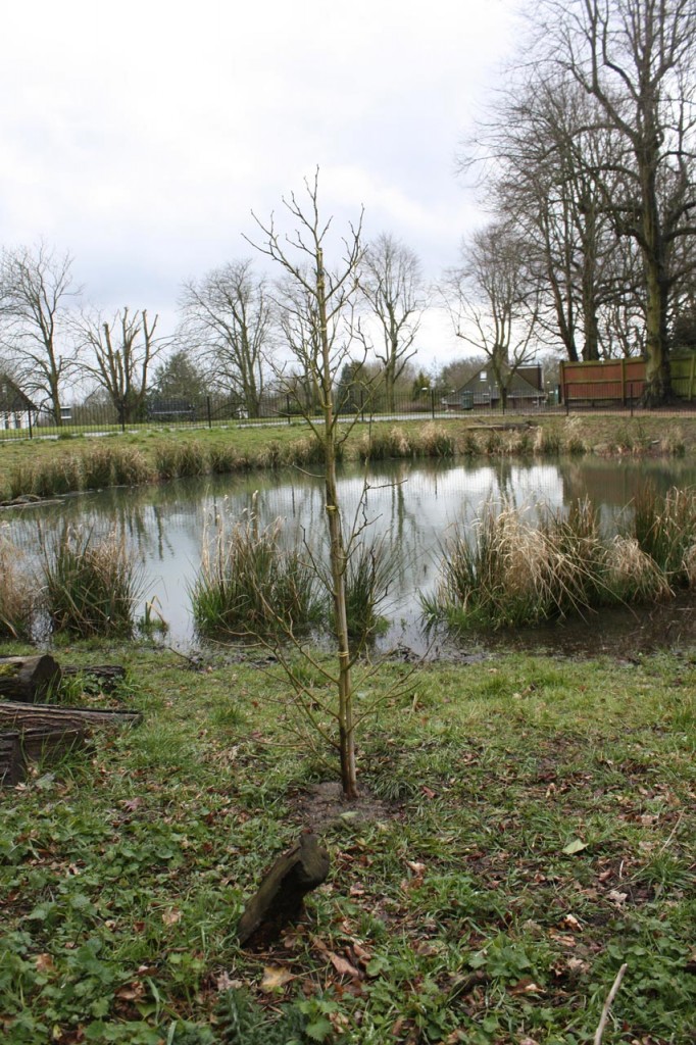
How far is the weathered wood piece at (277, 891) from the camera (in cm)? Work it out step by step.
Opposite edges: (321, 844), (242, 947)
Physical span ≈ 37.2 cm
Span in pixels = √((321 − 242)² + (947 − 844)²) = 130 px
Focal length ≈ 830 px
Distance = focal length × physical span / span in pixels = 830 × 37.2 / 130 = 237.5 cm
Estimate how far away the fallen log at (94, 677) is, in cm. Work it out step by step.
Opposite edges: (62, 675), (126, 675)
Physical span ≈ 37.5 cm
Span in pixels = 126 − 62 = 64 px
Distance = focal length × physical span / span in pixels = 830 × 37.5 / 64 = 486.3 cm
